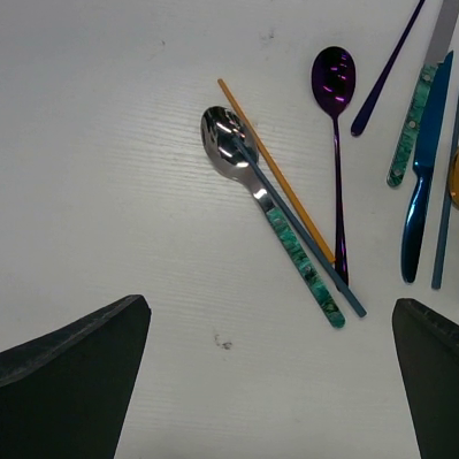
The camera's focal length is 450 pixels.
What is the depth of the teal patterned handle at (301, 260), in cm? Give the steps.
Actual span ≈ 11.5 cm
Edges: (271, 210), (341, 327)
Span in the image = sqrt((341 - 271)^2 + (327 - 210)^2) = 136 px
Depth = focal length * actual span / span in the image = 450 * 11.5 / 136 = 38.1 cm
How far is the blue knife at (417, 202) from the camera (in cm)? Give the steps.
Actual span ≈ 19.7 cm
Edges: (404, 280), (441, 65)
Span in the image = sqrt((441 - 404)^2 + (280 - 65)^2) = 218 px
Depth = focal length * actual span / span in the image = 450 * 19.7 / 218 = 40.7 cm
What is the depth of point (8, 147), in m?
0.37
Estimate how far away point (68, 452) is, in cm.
9.8
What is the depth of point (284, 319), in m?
0.38
